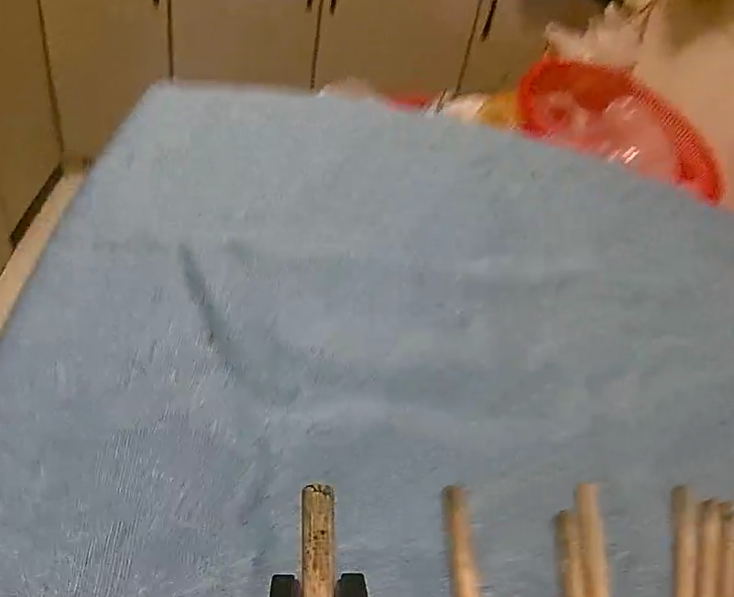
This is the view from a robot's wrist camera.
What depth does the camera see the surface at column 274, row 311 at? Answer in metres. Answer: Approximately 0.284 m
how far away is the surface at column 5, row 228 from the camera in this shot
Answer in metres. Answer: Approximately 1.222 m
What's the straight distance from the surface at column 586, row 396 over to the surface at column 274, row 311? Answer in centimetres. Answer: Approximately 17.2 cm
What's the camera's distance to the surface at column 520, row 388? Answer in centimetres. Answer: Approximately 28.1 cm
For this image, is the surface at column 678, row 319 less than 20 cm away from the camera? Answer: No
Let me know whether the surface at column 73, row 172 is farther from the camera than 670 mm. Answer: Yes
